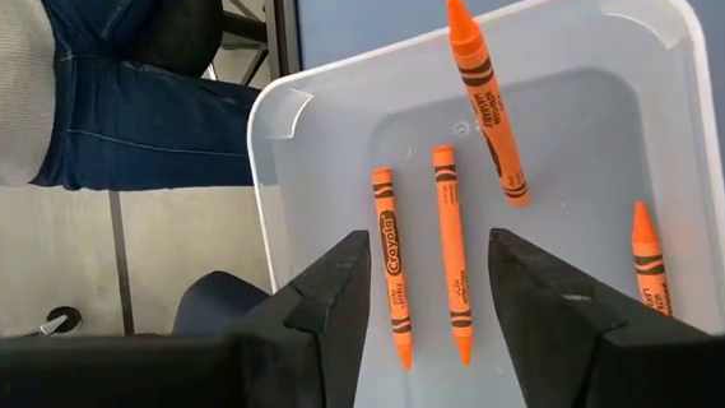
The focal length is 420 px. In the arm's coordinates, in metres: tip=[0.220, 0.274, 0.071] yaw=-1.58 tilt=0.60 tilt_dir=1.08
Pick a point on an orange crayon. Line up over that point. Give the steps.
Orange crayon: pixel (444, 152)
Where the gripper would land: (504, 209)
Error right in the picture ≈ -0.023 m
Error up in the picture ≈ 0.022 m
Picture right, in the arm's axes = (cos(yaw), sin(yaw)) = (cos(-1.58), sin(-1.58)) = (-0.009, -1.000)
Picture up, in the arm's axes = (-sin(yaw), cos(yaw)) = (1.000, -0.009)
Move = error right × picture right + error up × picture up = -0.023 × (-0.009, -1.000) + 0.022 × (1.000, -0.009) = (0.022, 0.023) m
New position = tip + move = (0.220, 0.274) + (0.022, 0.023) = (0.242, 0.297) m
Length of the move = √(0.022² + 0.023²) = 0.032 m
Lined up before the move (within 0.02 m)? 0.032 ≥ 0.02, so no
